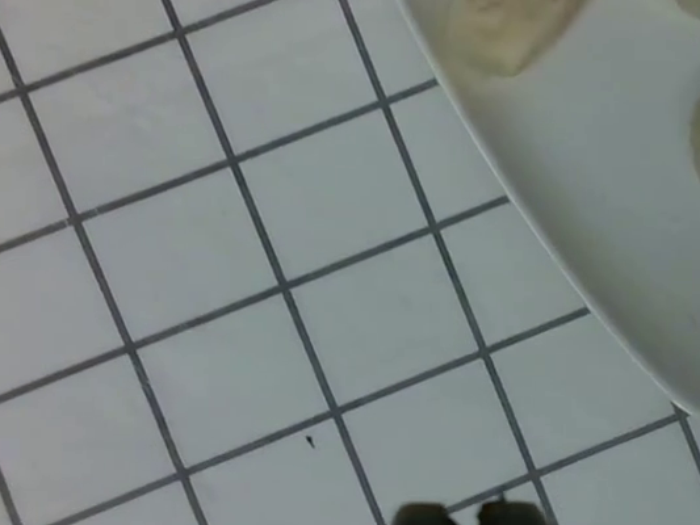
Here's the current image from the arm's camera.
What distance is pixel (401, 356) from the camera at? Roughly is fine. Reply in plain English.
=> The camera sees pixel (401, 356) at a depth of 35 centimetres.
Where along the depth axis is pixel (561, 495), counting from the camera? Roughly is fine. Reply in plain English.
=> Pixel (561, 495) lies at roughly 34 centimetres from the camera.
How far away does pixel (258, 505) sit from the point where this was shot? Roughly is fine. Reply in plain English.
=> In camera coordinates, pixel (258, 505) has a depth of 34 centimetres.
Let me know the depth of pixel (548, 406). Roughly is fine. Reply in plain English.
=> Relative to the camera, pixel (548, 406) sits at a depth of 35 centimetres.
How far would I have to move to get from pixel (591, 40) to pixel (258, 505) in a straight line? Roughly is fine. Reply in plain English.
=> The actual distance between pixel (591, 40) and pixel (258, 505) is close to 17 centimetres.
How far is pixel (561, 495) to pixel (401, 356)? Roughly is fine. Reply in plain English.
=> Straight-line distance, pixel (561, 495) to pixel (401, 356): 6 centimetres.
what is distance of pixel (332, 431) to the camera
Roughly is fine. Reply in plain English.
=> The estimated depth of pixel (332, 431) from the camera is 34 centimetres.
